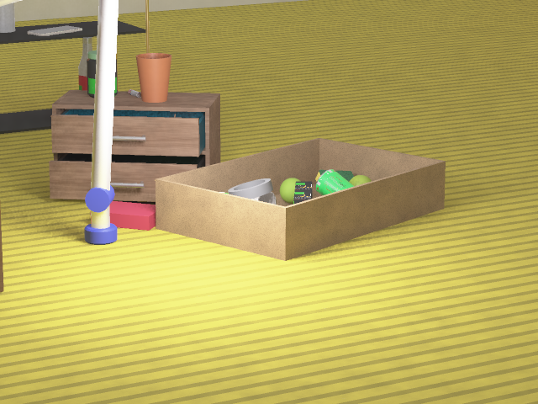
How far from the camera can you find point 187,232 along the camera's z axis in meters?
3.83

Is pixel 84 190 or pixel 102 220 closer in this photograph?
pixel 102 220

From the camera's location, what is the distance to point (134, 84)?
568.2cm

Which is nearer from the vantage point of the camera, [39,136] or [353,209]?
[353,209]

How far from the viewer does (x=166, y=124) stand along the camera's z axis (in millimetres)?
4077

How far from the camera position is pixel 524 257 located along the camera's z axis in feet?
12.05

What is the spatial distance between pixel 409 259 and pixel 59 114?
3.306 feet

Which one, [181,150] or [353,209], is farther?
[181,150]

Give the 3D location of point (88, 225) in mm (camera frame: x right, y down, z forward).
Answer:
(-412, 55, 3787)

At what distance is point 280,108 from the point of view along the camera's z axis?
5289mm

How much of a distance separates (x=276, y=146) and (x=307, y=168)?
1.622 feet

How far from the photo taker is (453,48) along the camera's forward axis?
6.43 m

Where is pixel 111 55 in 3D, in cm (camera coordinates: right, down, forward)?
(-34.8, -32.2, 366.7)

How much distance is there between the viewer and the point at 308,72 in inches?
232.58

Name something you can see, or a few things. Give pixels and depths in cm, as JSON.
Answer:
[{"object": "cup", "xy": [154, 76], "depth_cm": 417.3}]

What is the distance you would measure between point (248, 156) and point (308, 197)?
34.3 centimetres

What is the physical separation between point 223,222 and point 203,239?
81 mm

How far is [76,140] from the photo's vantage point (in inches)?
161.97
